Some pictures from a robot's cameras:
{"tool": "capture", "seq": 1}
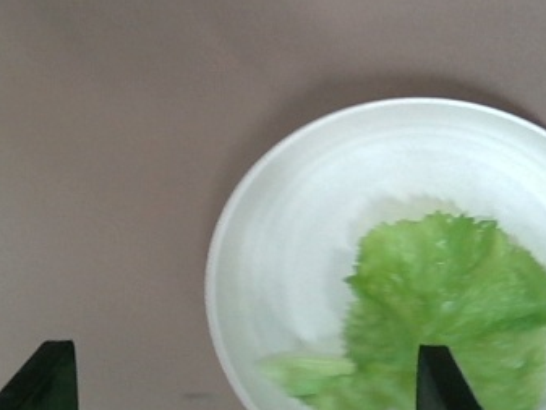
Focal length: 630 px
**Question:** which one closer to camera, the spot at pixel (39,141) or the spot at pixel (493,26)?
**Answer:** spot at pixel (493,26)

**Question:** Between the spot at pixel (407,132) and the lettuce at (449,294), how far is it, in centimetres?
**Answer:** 9

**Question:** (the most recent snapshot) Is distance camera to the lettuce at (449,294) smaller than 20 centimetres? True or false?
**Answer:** false

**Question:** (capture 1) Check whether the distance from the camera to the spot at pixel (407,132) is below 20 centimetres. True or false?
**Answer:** false

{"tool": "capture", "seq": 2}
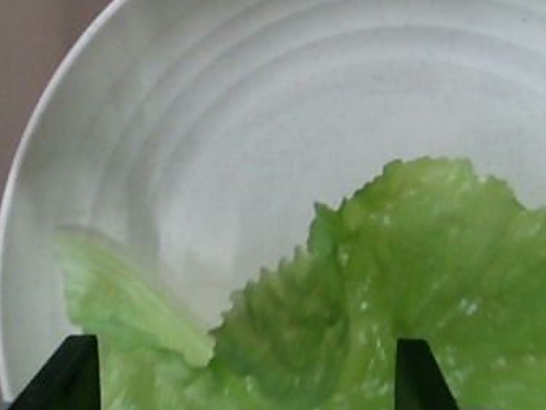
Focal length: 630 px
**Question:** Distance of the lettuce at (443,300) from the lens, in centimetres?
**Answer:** 15

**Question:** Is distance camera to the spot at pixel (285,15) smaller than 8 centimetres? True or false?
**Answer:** false

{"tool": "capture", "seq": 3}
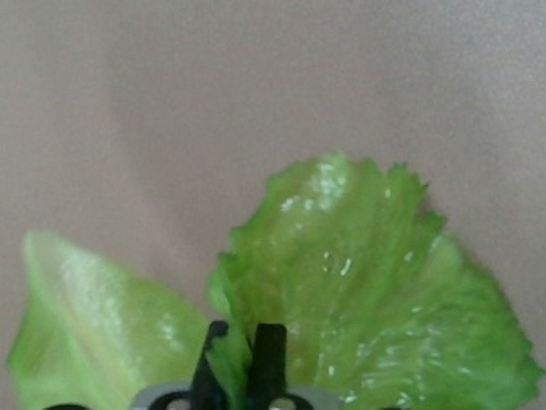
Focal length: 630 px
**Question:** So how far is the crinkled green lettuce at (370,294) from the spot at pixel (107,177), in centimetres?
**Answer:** 12

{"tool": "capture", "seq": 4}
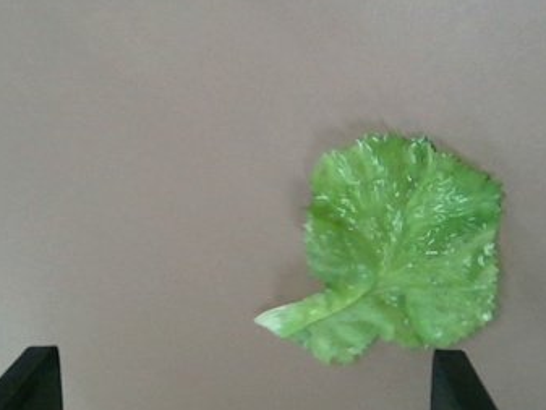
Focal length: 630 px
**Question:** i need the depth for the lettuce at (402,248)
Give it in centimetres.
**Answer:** 37

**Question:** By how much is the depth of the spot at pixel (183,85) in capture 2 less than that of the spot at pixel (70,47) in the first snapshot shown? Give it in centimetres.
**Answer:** 19

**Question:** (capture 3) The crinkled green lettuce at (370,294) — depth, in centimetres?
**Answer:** 17

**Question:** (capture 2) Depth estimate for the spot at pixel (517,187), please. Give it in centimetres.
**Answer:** 16

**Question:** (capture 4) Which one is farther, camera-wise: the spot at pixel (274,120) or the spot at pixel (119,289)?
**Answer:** spot at pixel (119,289)

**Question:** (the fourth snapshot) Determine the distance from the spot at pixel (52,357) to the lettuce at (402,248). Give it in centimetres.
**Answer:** 25

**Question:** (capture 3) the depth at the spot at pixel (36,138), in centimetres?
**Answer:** 25

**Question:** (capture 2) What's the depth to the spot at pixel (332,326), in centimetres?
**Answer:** 16

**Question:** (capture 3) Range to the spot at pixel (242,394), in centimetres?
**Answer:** 14

